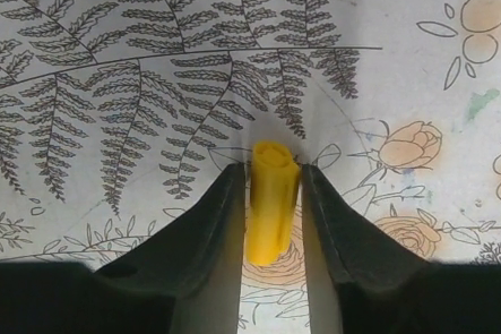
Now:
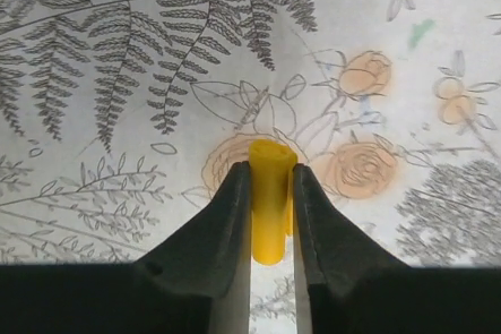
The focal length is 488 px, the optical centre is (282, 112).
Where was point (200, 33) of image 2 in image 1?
[221, 96]
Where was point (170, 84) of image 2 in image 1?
[185, 148]
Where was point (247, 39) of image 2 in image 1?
[274, 104]
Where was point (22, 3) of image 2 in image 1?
[17, 59]
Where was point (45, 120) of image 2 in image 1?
[47, 180]
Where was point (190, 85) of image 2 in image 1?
[208, 150]
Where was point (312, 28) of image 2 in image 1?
[352, 95]
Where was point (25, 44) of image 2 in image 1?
[22, 101]
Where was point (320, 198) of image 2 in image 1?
on the gripper
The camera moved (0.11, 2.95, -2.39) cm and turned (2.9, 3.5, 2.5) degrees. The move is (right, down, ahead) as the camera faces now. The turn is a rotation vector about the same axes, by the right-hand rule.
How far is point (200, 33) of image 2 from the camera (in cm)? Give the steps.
Same point in image 1: (221, 96)
Lens distortion: small
With the camera's turn undone = (221, 96) rotated by (-2.9, -3.5, -2.5) degrees = (190, 124)
Disparity in y = 124 - 33 = 91 px
Pixels from centre = 124 - 112 = 12 px
Depth = (focal length * move down - pixels from centre * move ahead) / disparity = (488 * 2.95 - 12 * (-2.39)) / 91 = (1439.6 - (-28.68)) / 91 = 1468.28 / 91 = 16.1 cm
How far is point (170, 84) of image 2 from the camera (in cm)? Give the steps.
Same point in image 1: (185, 148)
Lens distortion: small
With the camera's turn undone = (185, 148) rotated by (-2.9, -3.5, -2.5) degrees = (155, 179)
Disparity in y = 179 - 84 = 95 px
Pixels from centre = 179 - 112 = 67 px
Depth = (focal length * move down - pixels from centre * move ahead) / disparity = (488 * 2.95 - 67 * (-2.39)) / 95 = (1439.6 - (-160.13)) / 95 = 1599.73 / 95 = 16.8 cm
